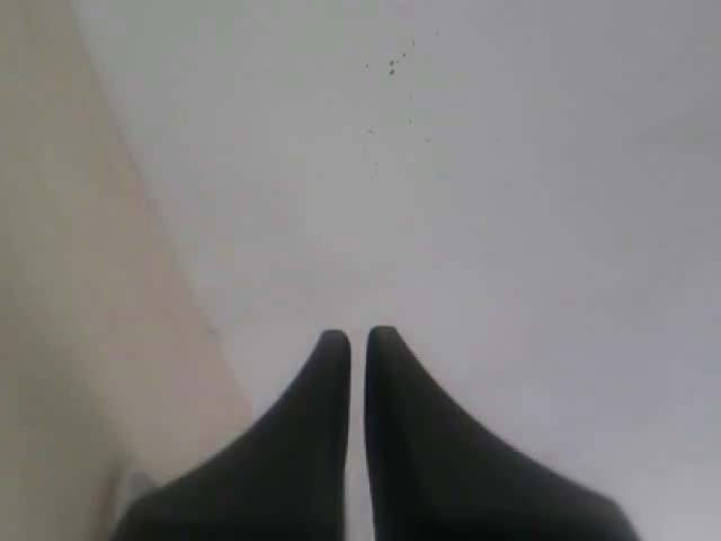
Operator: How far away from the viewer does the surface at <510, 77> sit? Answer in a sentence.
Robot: Seen from the camera, the surface at <510, 77> lies at a depth of 58.3 centimeters.
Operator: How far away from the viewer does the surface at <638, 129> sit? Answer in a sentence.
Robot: Seen from the camera, the surface at <638, 129> lies at a depth of 60.6 centimeters.
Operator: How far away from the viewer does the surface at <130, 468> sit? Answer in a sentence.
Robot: Seen from the camera, the surface at <130, 468> lies at a depth of 46.8 centimeters.
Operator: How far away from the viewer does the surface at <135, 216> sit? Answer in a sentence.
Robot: Seen from the camera, the surface at <135, 216> lies at a depth of 61.7 centimeters.
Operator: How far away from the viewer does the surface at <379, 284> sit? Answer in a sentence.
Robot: Seen from the camera, the surface at <379, 284> lies at a depth of 68.7 centimeters.
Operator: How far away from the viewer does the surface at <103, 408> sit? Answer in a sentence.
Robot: Seen from the camera, the surface at <103, 408> lies at a depth of 45.4 centimeters.
